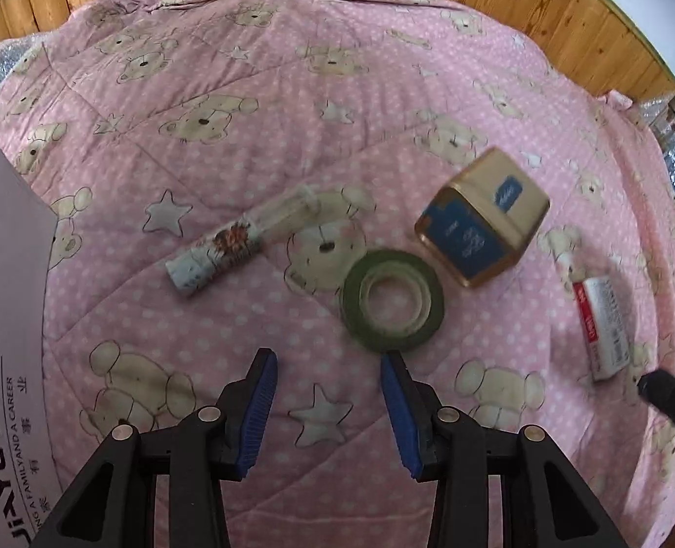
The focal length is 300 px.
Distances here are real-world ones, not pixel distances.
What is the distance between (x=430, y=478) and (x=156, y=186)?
0.184 m

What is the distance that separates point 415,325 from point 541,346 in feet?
0.281

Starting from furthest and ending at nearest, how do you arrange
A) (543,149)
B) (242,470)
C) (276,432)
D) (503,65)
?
1. (503,65)
2. (543,149)
3. (276,432)
4. (242,470)

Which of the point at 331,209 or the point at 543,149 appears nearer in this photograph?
the point at 331,209

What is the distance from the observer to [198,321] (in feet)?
0.402

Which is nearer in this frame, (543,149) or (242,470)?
(242,470)

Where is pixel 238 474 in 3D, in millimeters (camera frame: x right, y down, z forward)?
(-26, 53, 63)

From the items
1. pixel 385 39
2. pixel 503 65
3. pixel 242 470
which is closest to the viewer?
pixel 242 470

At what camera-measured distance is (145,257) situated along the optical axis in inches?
5.07

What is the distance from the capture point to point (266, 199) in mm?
151

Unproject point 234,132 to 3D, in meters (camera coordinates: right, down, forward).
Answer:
(-0.065, -0.090, 0.168)

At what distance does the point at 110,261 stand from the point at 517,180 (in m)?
0.212

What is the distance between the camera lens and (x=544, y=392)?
13.2 centimetres

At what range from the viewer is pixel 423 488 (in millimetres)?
107

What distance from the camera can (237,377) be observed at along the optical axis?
0.382 ft

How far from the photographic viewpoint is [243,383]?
94 mm

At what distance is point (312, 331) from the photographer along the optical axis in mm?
129

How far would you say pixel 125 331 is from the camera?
0.114m

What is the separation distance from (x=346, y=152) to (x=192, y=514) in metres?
0.183

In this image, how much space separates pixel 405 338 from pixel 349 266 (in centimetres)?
4.3

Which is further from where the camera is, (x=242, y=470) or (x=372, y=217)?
(x=372, y=217)

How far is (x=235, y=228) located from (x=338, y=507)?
134 millimetres

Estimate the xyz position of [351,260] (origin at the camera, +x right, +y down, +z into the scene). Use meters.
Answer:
(0.007, -0.006, 0.145)
